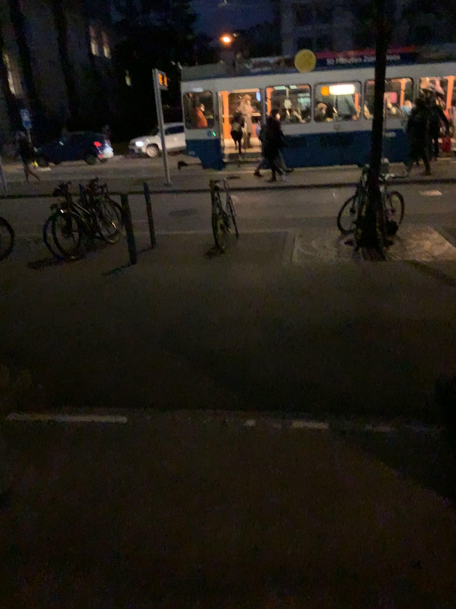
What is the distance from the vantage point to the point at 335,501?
2.02 metres

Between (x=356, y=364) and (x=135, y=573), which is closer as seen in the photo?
(x=135, y=573)

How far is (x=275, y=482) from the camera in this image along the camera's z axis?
2158 millimetres

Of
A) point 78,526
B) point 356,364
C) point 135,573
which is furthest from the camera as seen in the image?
point 356,364

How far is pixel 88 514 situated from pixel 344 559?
1026 millimetres

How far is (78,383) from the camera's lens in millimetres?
3465

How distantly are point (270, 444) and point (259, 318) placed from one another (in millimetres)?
2106

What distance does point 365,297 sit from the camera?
16.0ft

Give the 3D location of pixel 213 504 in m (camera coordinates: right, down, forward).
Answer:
(-0.05, 0.84, 2.06)

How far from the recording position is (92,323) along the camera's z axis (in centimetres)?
455

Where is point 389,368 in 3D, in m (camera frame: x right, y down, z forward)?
(1.12, 0.49, 3.45)

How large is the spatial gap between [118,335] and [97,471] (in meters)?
2.05

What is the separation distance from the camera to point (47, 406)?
309 cm

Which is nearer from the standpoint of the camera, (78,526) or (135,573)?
(135,573)

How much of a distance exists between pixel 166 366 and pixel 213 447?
131 centimetres

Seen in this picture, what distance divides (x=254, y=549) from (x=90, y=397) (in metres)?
1.77

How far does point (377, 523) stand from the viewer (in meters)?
1.89

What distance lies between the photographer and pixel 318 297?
194 inches

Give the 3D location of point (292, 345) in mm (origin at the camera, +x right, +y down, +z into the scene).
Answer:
(507, 366, 3916)

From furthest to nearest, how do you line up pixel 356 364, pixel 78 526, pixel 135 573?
1. pixel 356 364
2. pixel 78 526
3. pixel 135 573

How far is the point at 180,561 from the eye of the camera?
1.78 meters

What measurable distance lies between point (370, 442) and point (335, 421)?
0.35 m
